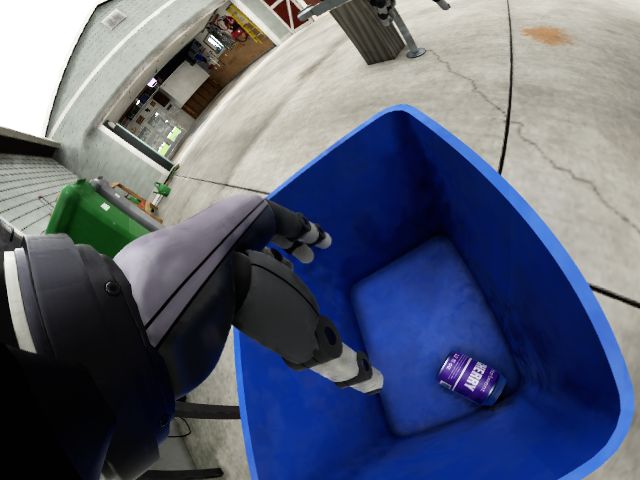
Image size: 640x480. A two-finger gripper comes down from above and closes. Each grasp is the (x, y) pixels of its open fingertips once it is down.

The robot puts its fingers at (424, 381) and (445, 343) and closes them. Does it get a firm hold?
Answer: No

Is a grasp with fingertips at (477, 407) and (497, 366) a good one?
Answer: No

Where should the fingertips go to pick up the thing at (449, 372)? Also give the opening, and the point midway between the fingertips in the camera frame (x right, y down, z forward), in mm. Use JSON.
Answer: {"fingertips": [[458, 400], [483, 357]], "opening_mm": 87, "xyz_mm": [264, 243, 318]}

